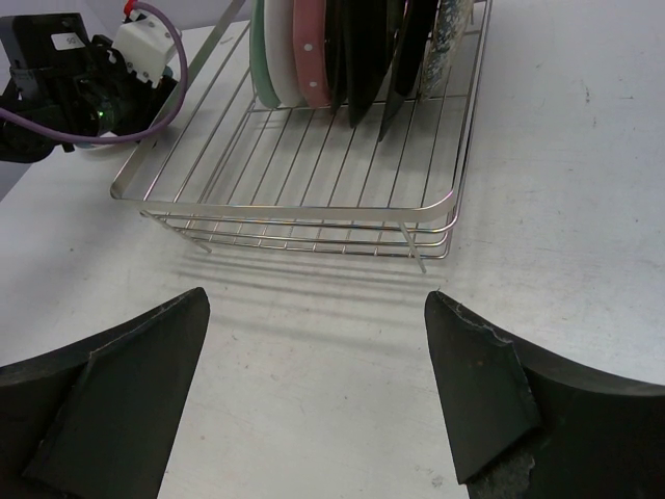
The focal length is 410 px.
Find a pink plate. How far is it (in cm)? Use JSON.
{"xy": [303, 16], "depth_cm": 35.1}
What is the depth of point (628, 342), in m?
0.27
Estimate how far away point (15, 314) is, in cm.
49.9
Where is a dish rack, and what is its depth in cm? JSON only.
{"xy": [241, 174], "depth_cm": 49.5}
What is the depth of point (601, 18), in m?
0.44
